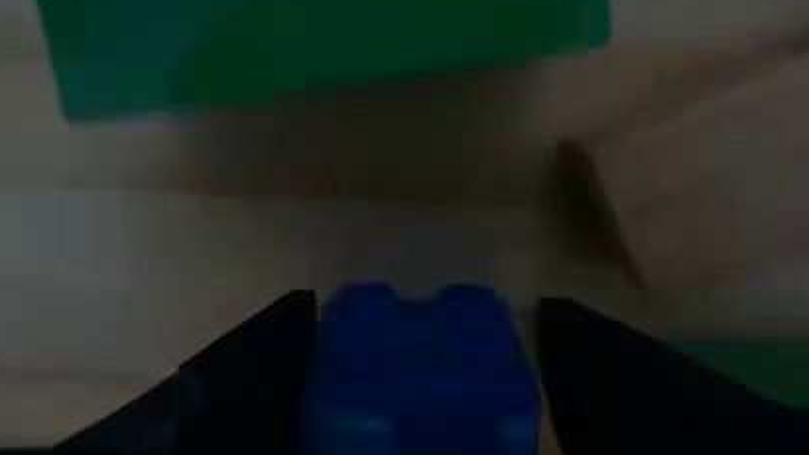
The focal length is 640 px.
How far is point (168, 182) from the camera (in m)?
0.110
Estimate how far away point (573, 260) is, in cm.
10.9
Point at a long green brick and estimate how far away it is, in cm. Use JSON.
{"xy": [325, 0], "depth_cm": 7.1}
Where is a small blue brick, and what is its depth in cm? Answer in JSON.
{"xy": [416, 390], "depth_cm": 7.9}
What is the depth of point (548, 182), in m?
0.106
